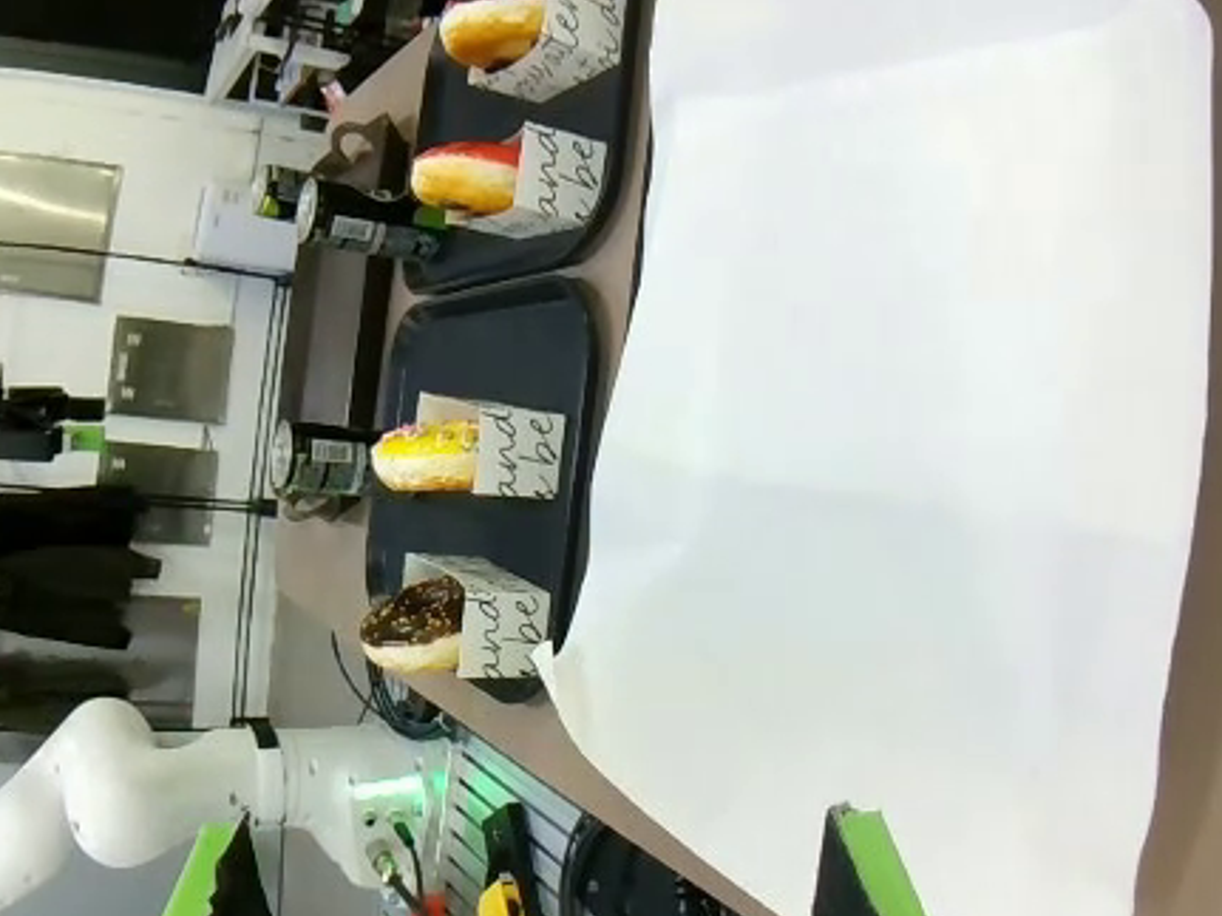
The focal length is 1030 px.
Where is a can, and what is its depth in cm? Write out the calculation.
Location: (338, 216)
Edge pixels: (299, 208), (442, 234)
Size in pixels = √((442 − 299)² + (234 − 208)²) = 145 px
Physical size ≈ 11.4 cm
Depth = focal length × physical size / size in pixels = 1030 × 11.4 / 145 = 81.0 cm
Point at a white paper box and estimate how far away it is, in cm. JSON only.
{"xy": [585, 9], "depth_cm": 54.9}
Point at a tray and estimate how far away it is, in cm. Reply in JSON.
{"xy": [517, 344], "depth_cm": 67.3}
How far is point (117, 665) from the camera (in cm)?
372.9
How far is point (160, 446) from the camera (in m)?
3.687
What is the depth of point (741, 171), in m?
0.431
